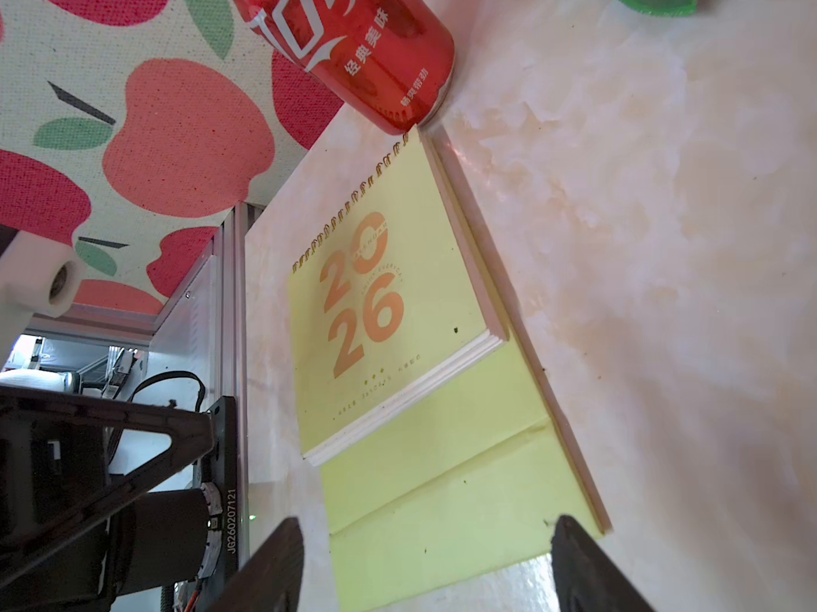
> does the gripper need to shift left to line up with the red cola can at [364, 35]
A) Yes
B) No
A) Yes
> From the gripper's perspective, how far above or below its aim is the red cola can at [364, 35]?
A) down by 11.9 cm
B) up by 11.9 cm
B) up by 11.9 cm
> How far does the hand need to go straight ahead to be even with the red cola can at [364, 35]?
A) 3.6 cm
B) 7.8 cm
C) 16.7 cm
C) 16.7 cm
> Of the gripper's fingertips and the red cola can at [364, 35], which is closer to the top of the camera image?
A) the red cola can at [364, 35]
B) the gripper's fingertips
A) the red cola can at [364, 35]
